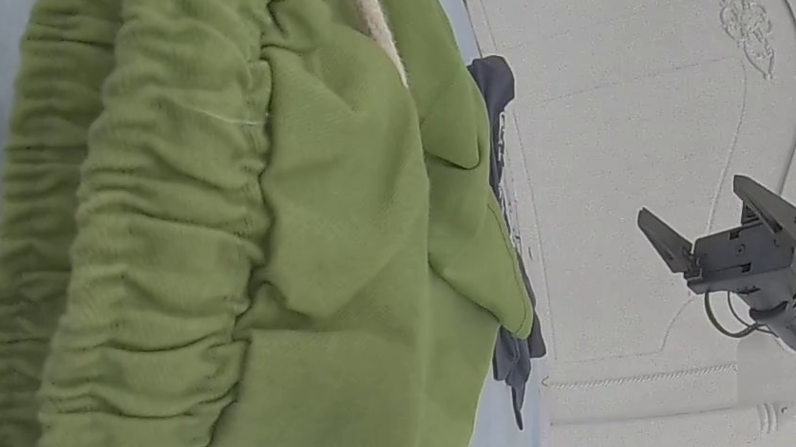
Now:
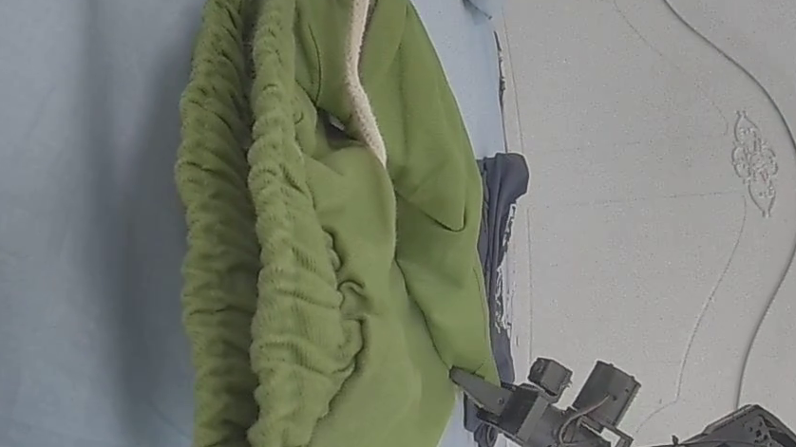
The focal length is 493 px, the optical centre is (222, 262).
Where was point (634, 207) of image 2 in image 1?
[626, 89]
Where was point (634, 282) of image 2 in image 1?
[640, 170]
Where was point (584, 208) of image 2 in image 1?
[573, 98]
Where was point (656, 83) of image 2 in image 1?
out of view
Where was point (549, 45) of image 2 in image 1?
out of view
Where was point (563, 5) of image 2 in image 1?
out of view
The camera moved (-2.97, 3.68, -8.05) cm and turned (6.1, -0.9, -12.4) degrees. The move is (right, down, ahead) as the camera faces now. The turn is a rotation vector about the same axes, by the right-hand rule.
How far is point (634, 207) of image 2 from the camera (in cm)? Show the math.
Same point in image 1: (626, 89)
Lens distortion: too large to triangulate
Depth by eye ≈ 82.1 cm
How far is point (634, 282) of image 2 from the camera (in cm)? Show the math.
Same point in image 1: (640, 170)
Lens distortion: too large to triangulate
Depth by eye ≈ 78.8 cm
